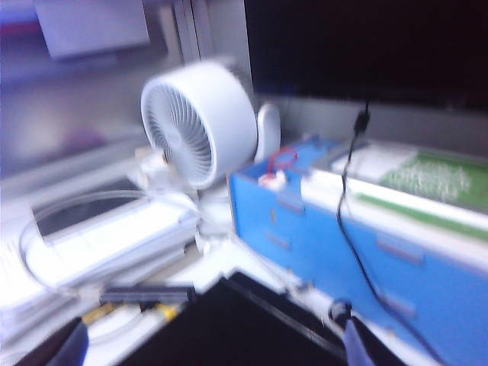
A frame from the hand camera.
Input: need the TCP aimed at the laptop seen at (229, 328), camera frame up or down?
Output: down
